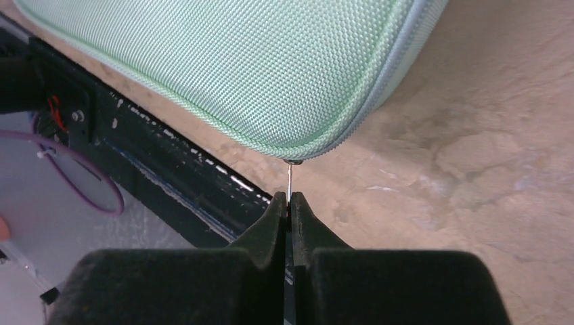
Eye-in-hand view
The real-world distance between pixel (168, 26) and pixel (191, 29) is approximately 1.2 cm.
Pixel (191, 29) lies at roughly 12.4 cm from the camera.
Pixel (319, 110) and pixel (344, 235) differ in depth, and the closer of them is pixel (319, 110).
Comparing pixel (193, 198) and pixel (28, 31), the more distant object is pixel (28, 31).
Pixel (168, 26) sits 12.7 cm from the camera.
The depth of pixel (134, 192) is 35.1 cm.
